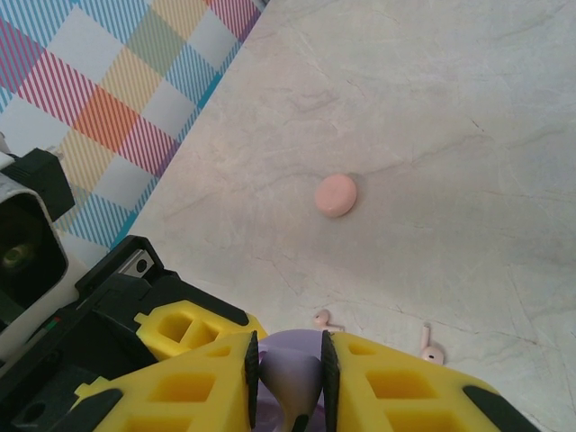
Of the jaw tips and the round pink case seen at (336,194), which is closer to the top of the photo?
The round pink case seen at (336,194)
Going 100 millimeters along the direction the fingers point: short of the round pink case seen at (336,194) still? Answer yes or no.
Yes
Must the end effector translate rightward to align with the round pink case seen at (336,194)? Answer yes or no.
Yes
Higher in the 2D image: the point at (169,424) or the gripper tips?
The gripper tips
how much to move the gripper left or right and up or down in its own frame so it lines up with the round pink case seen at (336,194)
54 millimeters to the right / 75 millimeters down
